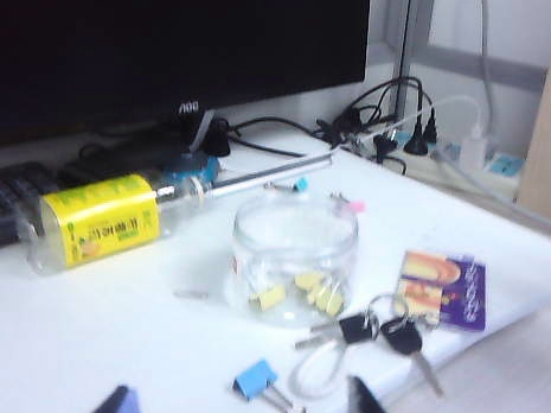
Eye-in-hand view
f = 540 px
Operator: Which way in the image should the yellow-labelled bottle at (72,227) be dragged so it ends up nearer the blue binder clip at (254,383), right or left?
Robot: right
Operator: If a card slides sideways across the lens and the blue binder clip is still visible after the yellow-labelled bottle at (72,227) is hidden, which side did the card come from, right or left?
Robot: left
